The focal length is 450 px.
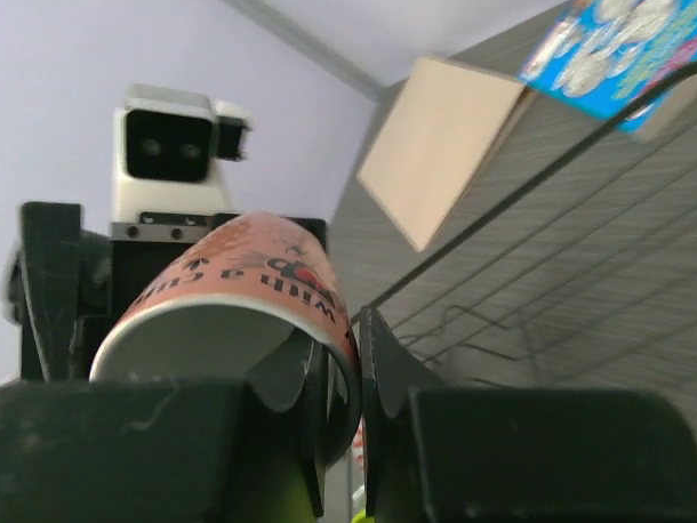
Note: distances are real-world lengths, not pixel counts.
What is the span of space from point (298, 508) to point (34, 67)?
2.695ft

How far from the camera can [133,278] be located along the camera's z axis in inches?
8.68

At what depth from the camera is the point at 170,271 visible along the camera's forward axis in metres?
0.125

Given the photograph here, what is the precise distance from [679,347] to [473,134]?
1.138 ft

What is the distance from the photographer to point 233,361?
155mm

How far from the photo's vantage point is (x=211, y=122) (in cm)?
22.1

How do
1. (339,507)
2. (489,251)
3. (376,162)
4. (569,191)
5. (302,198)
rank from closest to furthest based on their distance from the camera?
1. (569,191)
2. (489,251)
3. (339,507)
4. (376,162)
5. (302,198)

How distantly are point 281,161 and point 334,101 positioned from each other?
0.164m

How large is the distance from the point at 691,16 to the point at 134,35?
0.740 metres

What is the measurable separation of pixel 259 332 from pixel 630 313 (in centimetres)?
29.9

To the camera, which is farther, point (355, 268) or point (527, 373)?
point (355, 268)

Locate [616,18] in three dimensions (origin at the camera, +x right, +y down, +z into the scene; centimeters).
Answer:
(25.2, -22.8, 41.3)

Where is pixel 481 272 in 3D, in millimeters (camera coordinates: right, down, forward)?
(143, 12, 477)

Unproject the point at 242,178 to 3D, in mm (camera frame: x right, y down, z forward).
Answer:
(-191, -150, 813)

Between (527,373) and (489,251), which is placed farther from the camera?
(489,251)

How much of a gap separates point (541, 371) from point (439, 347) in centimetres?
13.1

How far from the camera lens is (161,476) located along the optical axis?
0.030m

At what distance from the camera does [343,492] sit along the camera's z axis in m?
0.536

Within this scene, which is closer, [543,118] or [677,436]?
[677,436]

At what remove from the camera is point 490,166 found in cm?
52.8

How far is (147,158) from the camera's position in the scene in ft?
0.738

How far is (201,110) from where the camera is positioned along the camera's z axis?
21.9cm

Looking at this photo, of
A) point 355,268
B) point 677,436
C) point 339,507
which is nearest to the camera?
point 677,436
